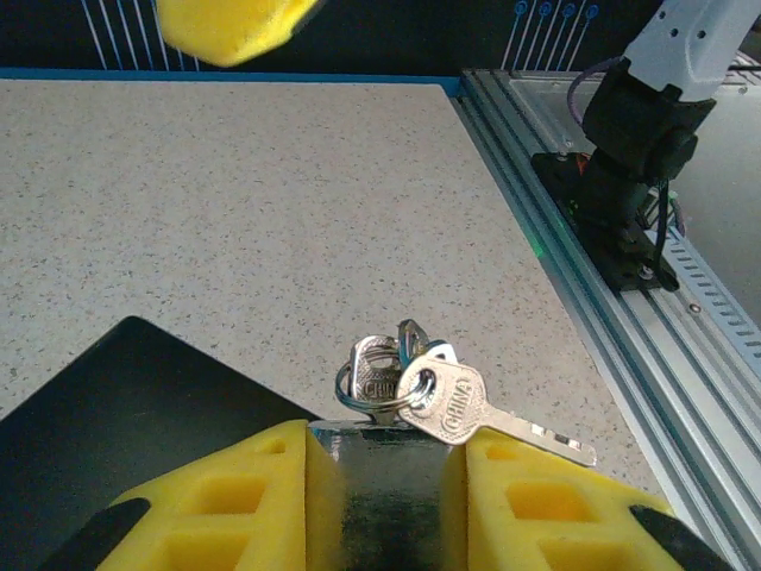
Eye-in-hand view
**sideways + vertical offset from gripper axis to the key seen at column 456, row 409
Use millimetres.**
Right 12 mm, up 15 mm

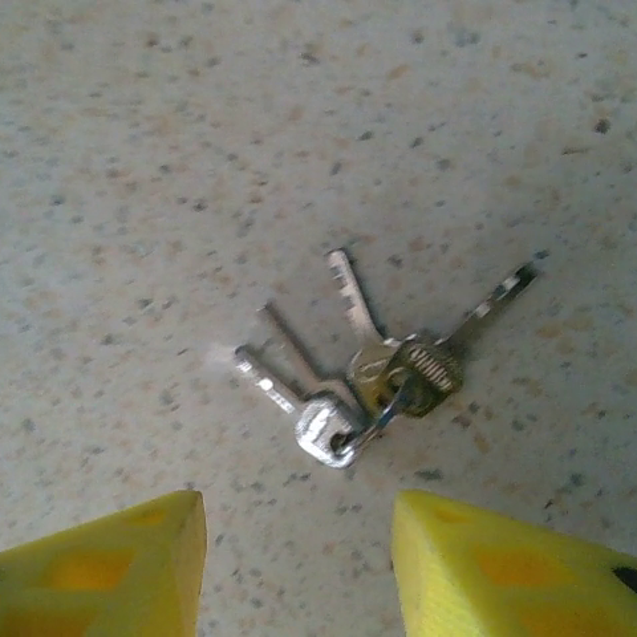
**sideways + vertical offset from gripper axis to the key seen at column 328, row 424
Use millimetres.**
Right 7 mm, up 1 mm

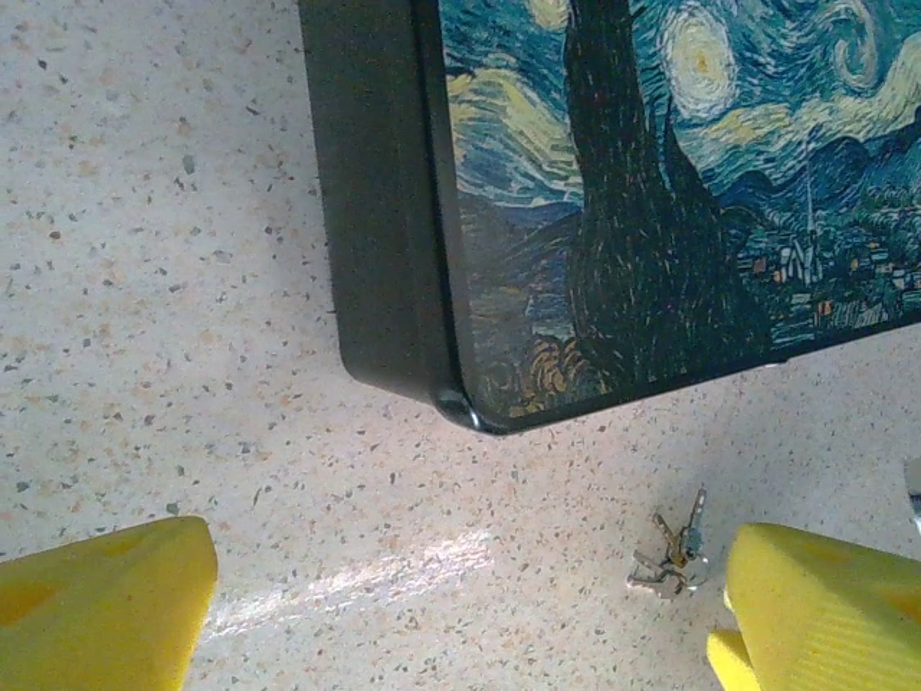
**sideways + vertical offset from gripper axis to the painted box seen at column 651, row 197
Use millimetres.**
Right 47 mm, up 40 mm

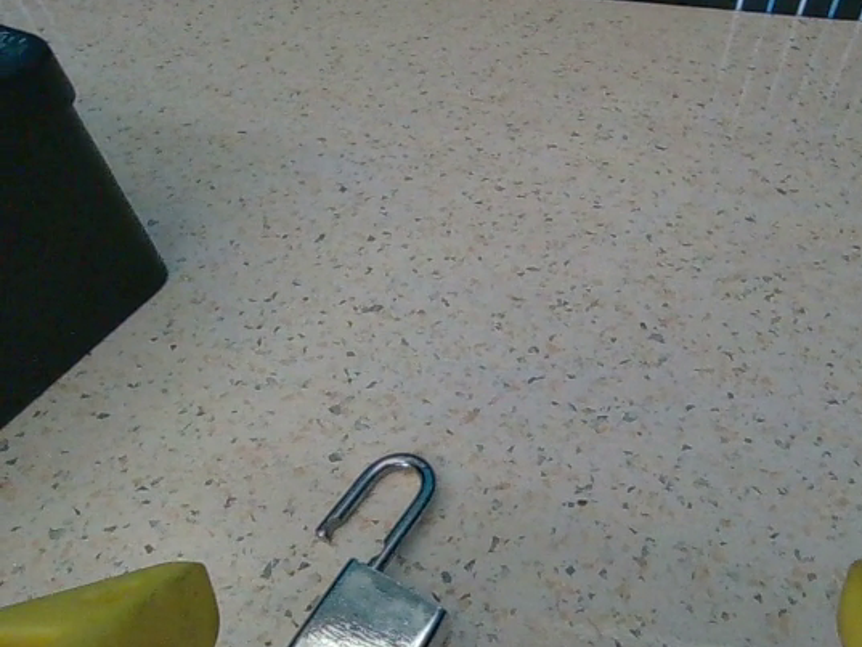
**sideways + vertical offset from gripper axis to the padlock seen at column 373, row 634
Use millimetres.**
Left 34 mm, down 48 mm

